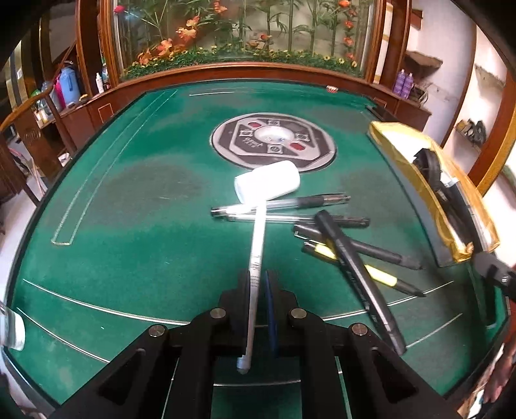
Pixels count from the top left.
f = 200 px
- Going sideways from the right border of the picture to the yellow-banded pen at [381, 275], would the path cross the slim white pen at [257, 244]'s horizontal position?
= no
- Which vertical line of a 3x3 composition grid lies farther from the yellow-banded pen at [381, 275]: right or left?
= left
